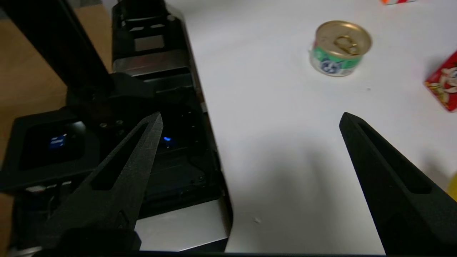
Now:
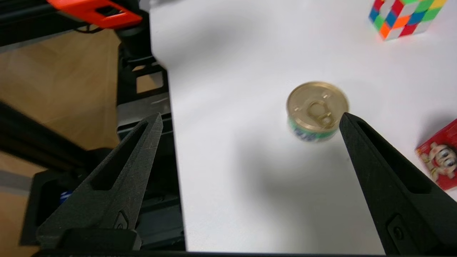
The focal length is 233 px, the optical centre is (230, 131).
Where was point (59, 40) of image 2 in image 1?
hidden
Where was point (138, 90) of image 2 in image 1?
[137, 49]
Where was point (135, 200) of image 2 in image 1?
on the gripper
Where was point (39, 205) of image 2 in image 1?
[25, 149]
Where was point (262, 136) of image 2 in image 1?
[286, 72]
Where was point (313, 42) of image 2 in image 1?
[324, 1]
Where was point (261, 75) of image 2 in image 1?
[279, 24]
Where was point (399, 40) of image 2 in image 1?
[397, 5]
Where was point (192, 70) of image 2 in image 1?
[210, 15]
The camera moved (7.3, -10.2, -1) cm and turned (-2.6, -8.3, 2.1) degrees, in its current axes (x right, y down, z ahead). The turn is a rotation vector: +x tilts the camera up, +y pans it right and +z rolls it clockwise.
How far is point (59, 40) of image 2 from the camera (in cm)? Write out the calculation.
Same point in image 1: hidden, so can't triangulate
Estimated depth: about 202.6 cm
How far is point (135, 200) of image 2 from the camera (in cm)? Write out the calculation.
Same point in image 1: it moves with the camera, so can't triangulate
Estimated depth: about 9.4 cm
